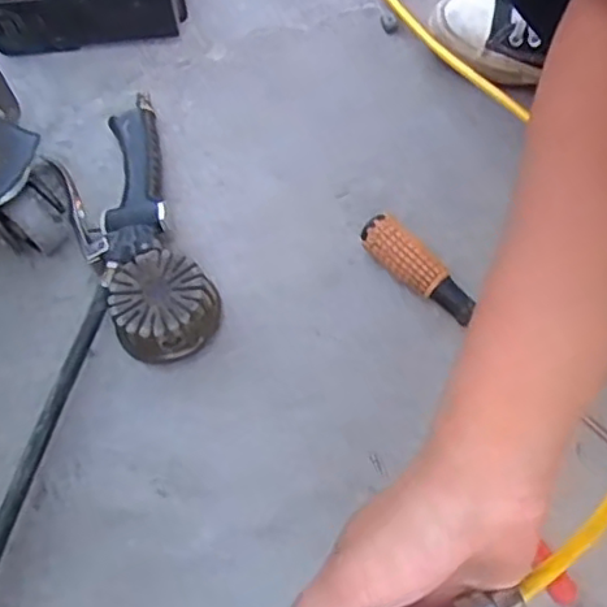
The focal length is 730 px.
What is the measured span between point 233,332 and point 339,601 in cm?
26.9

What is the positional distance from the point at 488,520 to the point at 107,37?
53.0cm

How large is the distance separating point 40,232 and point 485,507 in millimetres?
386

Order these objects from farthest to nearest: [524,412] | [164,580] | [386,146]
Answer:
1. [386,146]
2. [164,580]
3. [524,412]

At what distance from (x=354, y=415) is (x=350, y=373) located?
0.030 m

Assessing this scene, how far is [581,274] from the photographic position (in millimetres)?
297

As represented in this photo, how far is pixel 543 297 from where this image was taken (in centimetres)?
29.9

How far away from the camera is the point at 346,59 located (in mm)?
653

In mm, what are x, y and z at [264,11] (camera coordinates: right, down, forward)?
(-38, -283, 685)

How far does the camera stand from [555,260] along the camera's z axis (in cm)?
29.9

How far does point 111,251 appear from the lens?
546 millimetres

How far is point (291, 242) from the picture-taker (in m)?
0.577

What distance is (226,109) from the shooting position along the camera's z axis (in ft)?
2.076

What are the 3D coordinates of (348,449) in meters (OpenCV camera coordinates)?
(0.031, 0.096, 0.508)

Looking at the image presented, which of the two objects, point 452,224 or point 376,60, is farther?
point 376,60

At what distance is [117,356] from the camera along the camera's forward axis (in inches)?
21.23

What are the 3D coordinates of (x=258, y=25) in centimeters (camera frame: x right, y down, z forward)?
(-4.4, -26.6, 67.8)

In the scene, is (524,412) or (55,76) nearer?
(524,412)

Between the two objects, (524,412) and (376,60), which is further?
(376,60)

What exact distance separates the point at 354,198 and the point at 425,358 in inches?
5.69

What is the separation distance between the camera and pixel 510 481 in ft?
0.991

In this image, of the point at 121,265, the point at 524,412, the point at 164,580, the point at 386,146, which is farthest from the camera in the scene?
the point at 386,146

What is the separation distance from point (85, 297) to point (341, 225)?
0.201 meters
